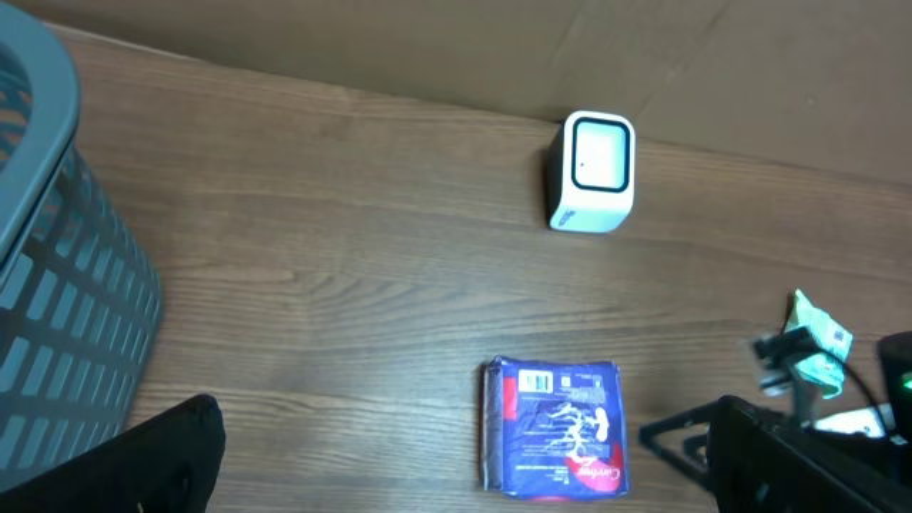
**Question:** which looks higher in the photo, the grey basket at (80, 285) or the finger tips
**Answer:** The grey basket at (80, 285).

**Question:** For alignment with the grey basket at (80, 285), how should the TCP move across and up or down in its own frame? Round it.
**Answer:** 9 inches to the left and 3 inches down.

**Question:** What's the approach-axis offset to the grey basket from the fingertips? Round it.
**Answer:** 7 inches.

